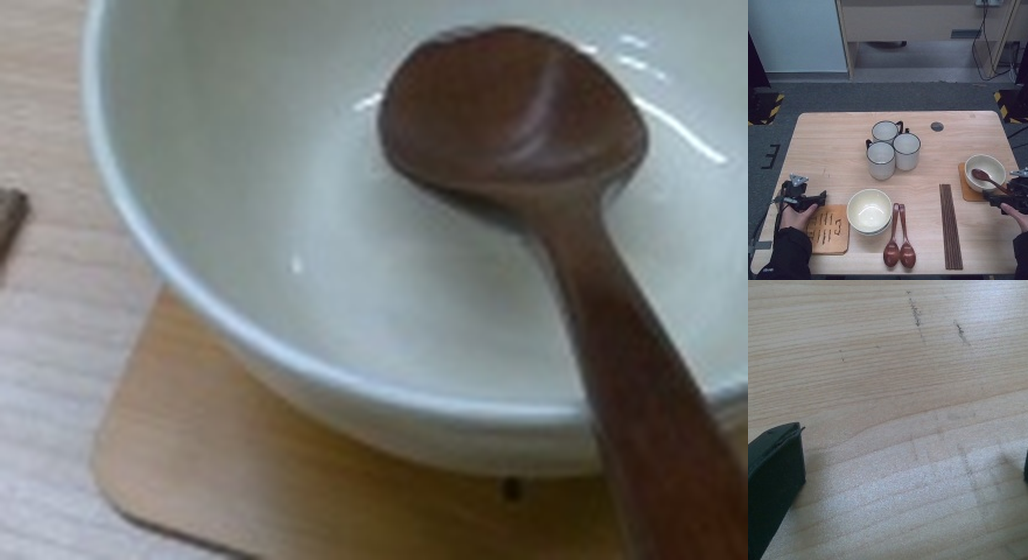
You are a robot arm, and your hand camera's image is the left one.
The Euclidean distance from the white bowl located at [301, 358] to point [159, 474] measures 7.4 cm.
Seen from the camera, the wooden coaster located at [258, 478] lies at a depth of 19.2 cm.
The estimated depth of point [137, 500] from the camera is 19.2 cm.
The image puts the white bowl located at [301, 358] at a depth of 13.0 cm.
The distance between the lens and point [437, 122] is 18.8 cm.
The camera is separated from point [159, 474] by 19.4 cm.
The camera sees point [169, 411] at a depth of 20.0 cm.
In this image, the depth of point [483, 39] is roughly 19.4 cm.
